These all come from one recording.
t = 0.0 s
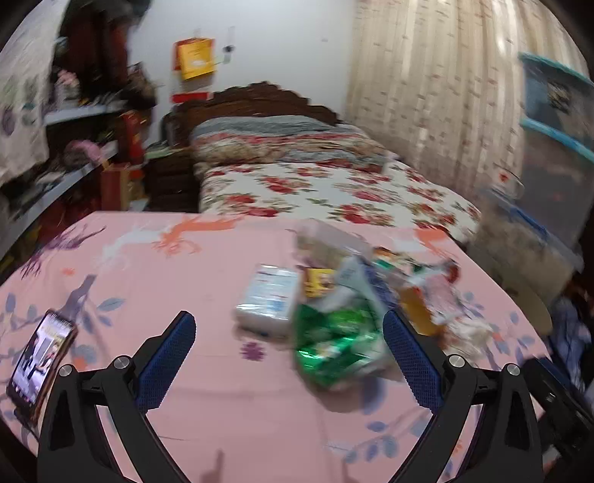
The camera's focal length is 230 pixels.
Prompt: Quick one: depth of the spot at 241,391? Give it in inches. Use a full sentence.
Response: The image puts the spot at 241,391 at a depth of 7.7 inches.

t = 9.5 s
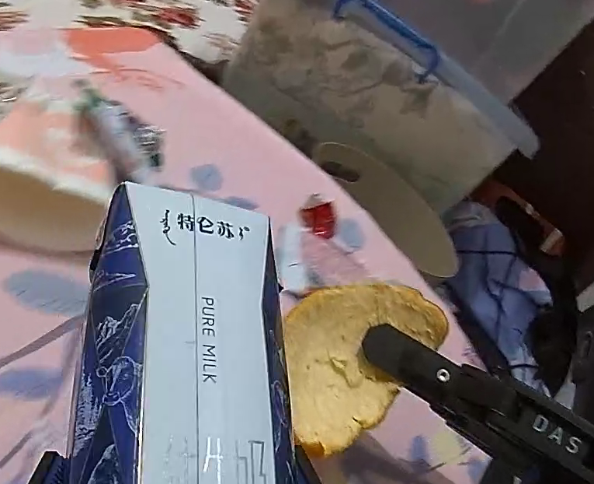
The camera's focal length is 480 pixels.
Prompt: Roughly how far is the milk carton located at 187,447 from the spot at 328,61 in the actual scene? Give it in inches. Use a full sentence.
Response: As the crow flies, the milk carton located at 187,447 to the spot at 328,61 is 25.4 inches.

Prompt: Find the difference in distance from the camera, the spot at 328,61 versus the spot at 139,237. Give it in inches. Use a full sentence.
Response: In this image, the spot at 328,61 is behind the spot at 139,237 by roughly 21.2 inches.

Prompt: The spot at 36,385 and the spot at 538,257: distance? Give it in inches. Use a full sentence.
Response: The distance separating the spot at 36,385 and the spot at 538,257 is roughly 39.8 inches.

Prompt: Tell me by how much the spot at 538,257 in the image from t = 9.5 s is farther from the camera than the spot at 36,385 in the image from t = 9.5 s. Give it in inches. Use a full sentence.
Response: Behind the spot at 36,385 in the image from t = 9.5 s, at a greater camera distance, sits the spot at 538,257 in the image from t = 9.5 s, by 30.9 inches.

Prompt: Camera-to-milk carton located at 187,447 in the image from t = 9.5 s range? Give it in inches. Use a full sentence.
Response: The camera sees the milk carton located at 187,447 in the image from t = 9.5 s at a depth of 3.1 inches.

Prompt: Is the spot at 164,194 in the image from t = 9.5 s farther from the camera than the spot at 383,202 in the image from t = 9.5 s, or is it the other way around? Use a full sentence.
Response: Between the spot at 164,194 in the image from t = 9.5 s and the spot at 383,202 in the image from t = 9.5 s, the more distant from the lens is the spot at 383,202 in the image from t = 9.5 s.

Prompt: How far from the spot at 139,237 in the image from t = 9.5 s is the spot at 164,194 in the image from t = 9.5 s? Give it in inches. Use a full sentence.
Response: A string stretched from the spot at 164,194 in the image from t = 9.5 s to the spot at 139,237 in the image from t = 9.5 s would measure 0.7 inches.

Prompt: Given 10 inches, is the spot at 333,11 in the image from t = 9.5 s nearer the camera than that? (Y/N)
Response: N

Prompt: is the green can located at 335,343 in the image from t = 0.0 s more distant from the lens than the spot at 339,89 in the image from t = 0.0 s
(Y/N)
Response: N

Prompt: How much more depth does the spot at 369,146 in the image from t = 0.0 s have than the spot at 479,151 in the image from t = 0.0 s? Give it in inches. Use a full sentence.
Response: With the spot at 479,151 in the image from t = 0.0 s set to zero depth, the spot at 369,146 in the image from t = 0.0 s sits at 19.8 inches.

